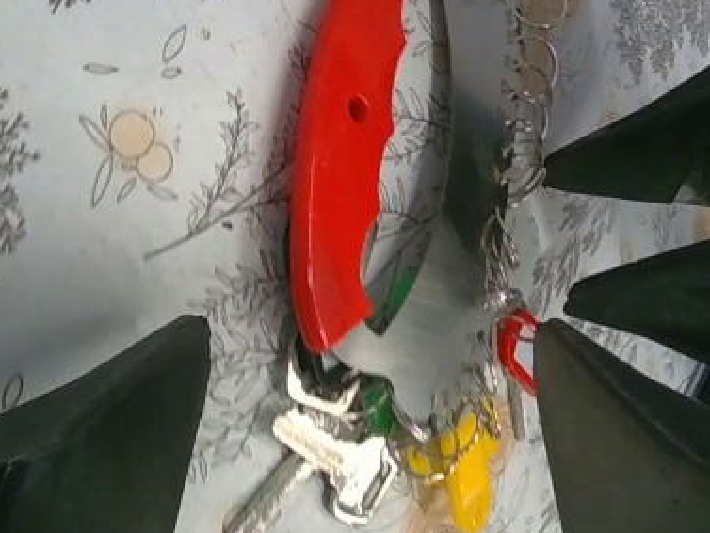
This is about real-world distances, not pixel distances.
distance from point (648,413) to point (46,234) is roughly 108 mm
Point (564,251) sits 285 mm from the camera.
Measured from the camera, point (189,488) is 166 mm away.
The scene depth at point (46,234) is 138 mm.
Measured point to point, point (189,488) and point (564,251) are 177 mm apart.
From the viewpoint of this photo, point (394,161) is 208 mm away.
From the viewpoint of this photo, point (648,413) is 93 mm away.
